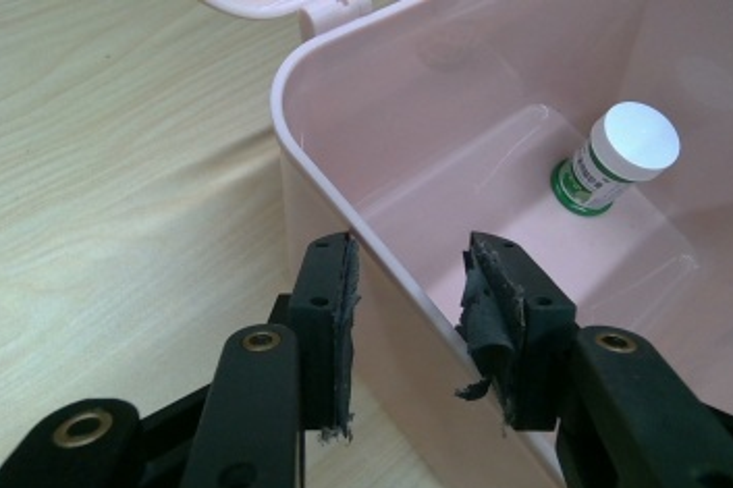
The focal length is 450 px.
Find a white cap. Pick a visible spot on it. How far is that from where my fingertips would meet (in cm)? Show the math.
Where the fingertips would meet: pixel (409, 279), depth ~ 11.4 cm
White cap: pixel (636, 142), depth ~ 21.8 cm
Forward = object depth - fingertip depth = 21.8 - 11.4 = 10.4 cm
Right of the fingertips ~ 11.9 cm
Down from the fingertips ~ -6.0 cm
Distance = sqrt(forward**2 + right**2 + down**2) = sqrt(10.4**2 + 11.9**2 + (-6.0)**2) = 16.9 cm
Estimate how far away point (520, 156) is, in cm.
27.5
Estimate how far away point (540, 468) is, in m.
0.08
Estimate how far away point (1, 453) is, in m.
0.18
